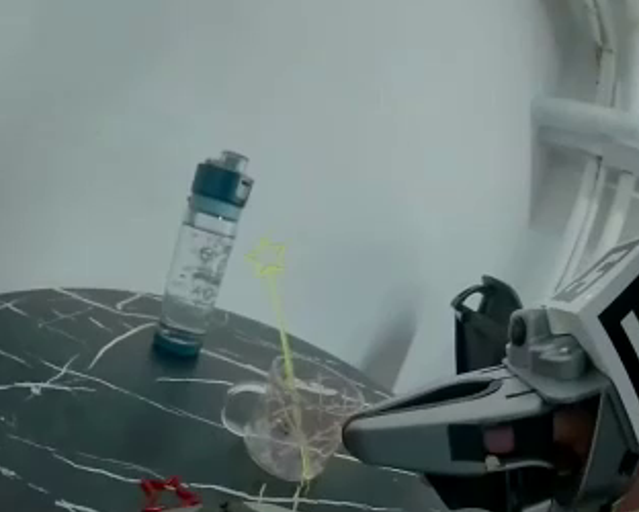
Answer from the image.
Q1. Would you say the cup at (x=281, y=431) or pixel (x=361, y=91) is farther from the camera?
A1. Pixel (x=361, y=91)

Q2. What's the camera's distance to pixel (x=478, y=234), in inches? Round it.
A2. 60 inches

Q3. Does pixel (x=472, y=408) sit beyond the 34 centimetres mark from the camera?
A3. No

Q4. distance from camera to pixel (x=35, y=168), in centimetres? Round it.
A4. 42 centimetres

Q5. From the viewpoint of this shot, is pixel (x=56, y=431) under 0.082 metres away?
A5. No

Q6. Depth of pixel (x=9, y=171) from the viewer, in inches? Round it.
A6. 15 inches

